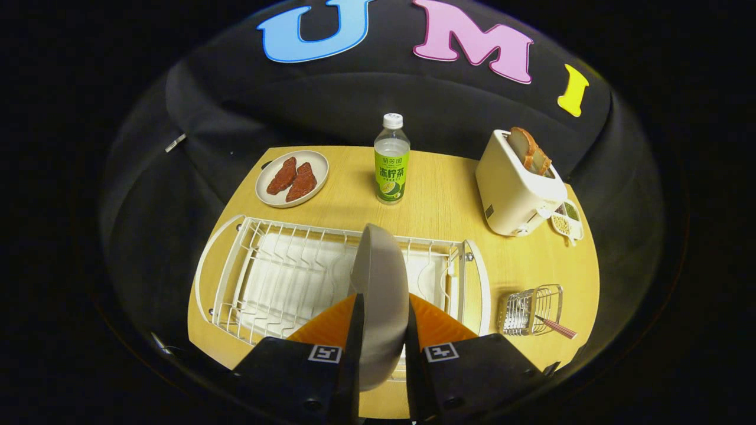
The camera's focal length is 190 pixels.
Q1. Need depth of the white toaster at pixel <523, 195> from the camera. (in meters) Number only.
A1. 0.260

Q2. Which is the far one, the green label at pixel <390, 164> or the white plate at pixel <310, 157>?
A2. white plate

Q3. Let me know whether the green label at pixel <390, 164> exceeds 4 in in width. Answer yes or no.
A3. No.

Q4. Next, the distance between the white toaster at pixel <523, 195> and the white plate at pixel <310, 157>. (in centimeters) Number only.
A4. 51.1

